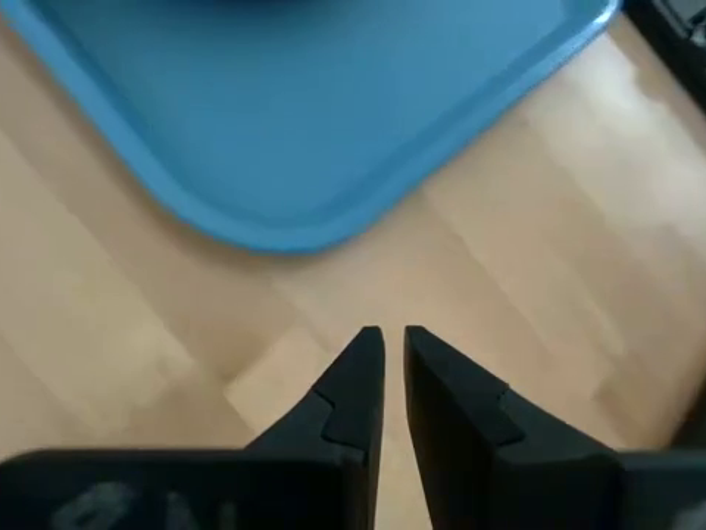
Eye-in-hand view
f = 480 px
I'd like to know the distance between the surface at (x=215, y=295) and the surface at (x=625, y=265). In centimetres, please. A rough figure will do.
Roughly 23 cm
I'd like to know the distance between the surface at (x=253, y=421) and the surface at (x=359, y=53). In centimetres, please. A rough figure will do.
Roughly 19 cm
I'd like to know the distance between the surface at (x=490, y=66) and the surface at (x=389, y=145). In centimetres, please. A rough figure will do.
Roughly 9 cm
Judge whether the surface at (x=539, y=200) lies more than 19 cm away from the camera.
Yes
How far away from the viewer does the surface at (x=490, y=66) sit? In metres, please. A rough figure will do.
Roughly 0.28 m
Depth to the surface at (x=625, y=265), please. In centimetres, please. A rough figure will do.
Roughly 27 cm
